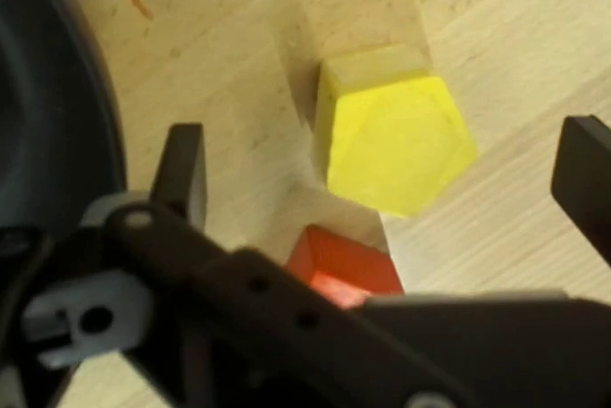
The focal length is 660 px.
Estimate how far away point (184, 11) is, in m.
0.21
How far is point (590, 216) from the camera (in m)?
0.14
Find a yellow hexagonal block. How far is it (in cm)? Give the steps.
Position in the image: (396, 146)
Edge pixels: (346, 55), (422, 207)
Span in pixels = √((422 - 346)² + (207 - 55)²) = 170 px
Physical span ≈ 5.2 cm
Depth = focal length × physical span / span in pixels = 660 × 5.2 / 170 = 20.2 cm
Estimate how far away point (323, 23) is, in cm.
21.2
